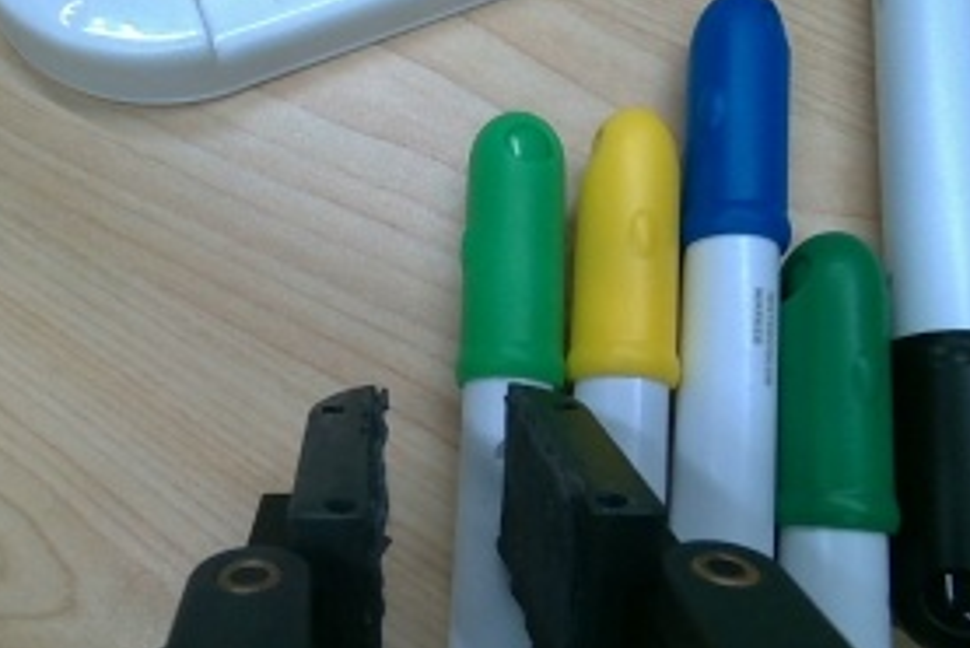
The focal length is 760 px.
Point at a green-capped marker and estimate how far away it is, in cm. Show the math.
Location: (520, 173)
Opposite edges: (463, 248), (562, 248)
Size in pixels = 562 − 463 = 99 px
Actual size ≈ 1.6 cm
Depth = focal length × actual size ÷ size in pixels = 760 × 1.6 ÷ 99 = 12.3 cm
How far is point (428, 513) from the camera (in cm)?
12.8
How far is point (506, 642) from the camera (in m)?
0.091
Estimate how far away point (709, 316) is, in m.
0.119
